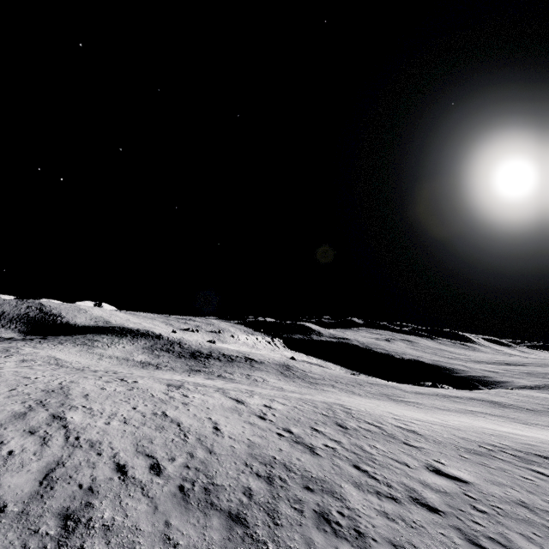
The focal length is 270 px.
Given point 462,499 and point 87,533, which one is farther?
point 462,499

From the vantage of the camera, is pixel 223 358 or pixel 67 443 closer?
pixel 67 443

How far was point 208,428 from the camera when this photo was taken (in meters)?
12.5

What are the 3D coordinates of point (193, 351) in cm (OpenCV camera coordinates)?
(-2065, 1956, 6994)

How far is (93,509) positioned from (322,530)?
5.91 meters

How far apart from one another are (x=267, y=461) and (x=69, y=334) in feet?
297

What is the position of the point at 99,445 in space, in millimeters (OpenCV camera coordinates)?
(-6230, 6108, 9797)

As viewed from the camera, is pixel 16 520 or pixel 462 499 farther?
pixel 462 499

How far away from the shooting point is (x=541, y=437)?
22.6m

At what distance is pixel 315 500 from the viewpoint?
8.41 m

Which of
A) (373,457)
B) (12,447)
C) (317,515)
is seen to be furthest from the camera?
(373,457)

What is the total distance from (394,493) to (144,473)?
27.1 ft

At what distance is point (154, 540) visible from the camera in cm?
629

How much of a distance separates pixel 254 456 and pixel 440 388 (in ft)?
247

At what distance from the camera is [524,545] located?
7.60 meters

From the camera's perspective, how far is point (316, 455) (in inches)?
443

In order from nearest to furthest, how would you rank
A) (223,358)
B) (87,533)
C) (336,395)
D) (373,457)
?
(87,533) → (373,457) → (336,395) → (223,358)

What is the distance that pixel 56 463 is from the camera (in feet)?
27.9

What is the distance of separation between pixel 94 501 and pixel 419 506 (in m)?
9.62

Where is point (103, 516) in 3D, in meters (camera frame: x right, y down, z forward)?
(-4.22, 5.97, 6.76)

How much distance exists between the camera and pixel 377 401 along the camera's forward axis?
36.7 m

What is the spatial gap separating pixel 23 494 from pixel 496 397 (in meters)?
69.7

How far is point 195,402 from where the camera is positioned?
53.0 feet
